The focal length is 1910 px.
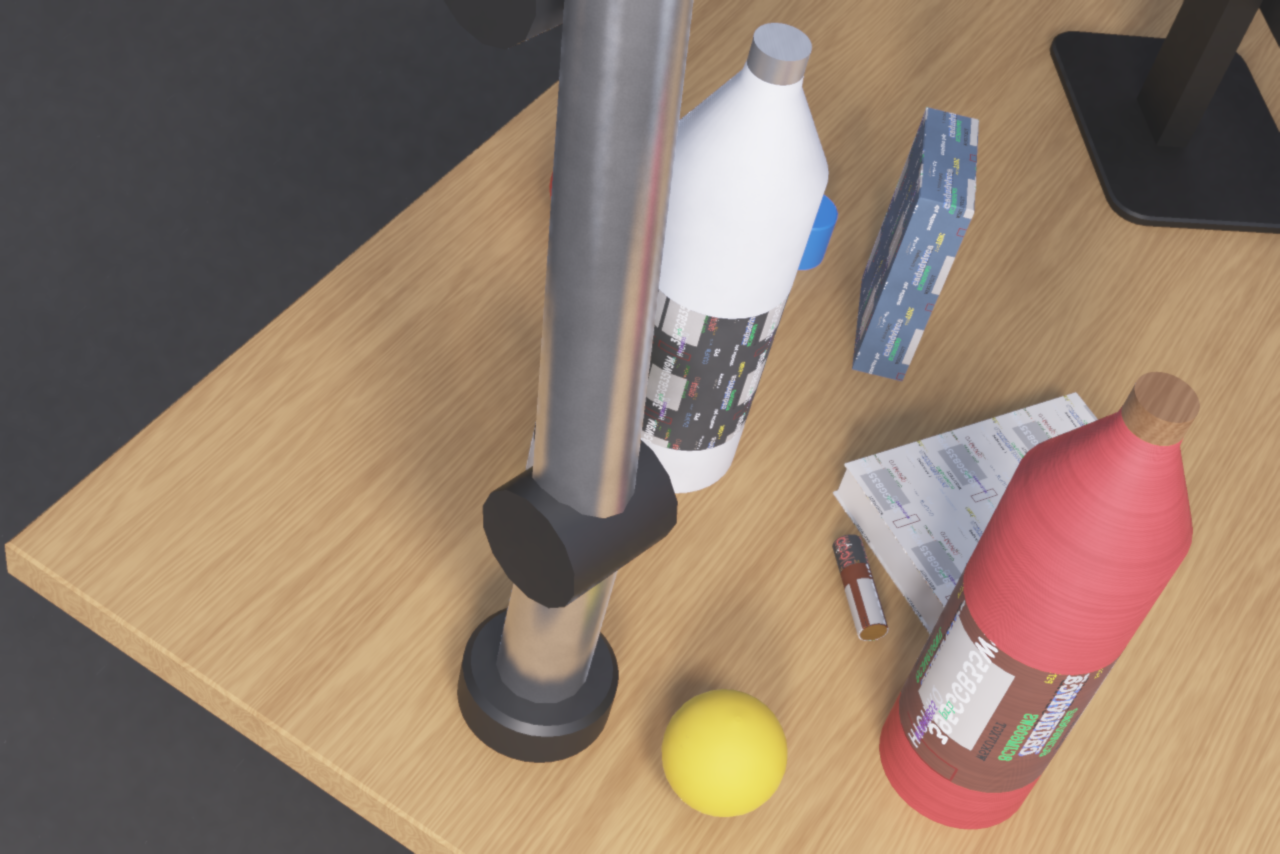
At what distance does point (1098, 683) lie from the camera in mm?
954

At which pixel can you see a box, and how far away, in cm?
(916,243), 117.0 cm

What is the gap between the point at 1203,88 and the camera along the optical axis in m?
1.422

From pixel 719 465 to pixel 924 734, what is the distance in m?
0.230

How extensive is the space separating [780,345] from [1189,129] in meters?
0.414

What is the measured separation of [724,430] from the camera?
44.51 inches

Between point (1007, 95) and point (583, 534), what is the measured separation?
742 mm

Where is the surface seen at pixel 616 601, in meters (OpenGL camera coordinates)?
(-0.014, -0.101, -1.103)

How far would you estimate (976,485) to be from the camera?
117.3 cm

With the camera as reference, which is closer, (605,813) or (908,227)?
(605,813)

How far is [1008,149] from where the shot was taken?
4.730 feet

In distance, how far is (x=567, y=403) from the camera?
0.844m

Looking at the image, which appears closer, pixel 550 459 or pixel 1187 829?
pixel 550 459

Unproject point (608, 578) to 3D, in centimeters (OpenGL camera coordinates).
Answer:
(-1.5, -7.4, -93.7)

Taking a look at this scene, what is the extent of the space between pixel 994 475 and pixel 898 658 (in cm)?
14.3

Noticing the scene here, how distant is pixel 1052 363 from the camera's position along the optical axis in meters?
1.298

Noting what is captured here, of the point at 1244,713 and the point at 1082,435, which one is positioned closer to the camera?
the point at 1082,435

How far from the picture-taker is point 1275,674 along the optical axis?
3.793 ft
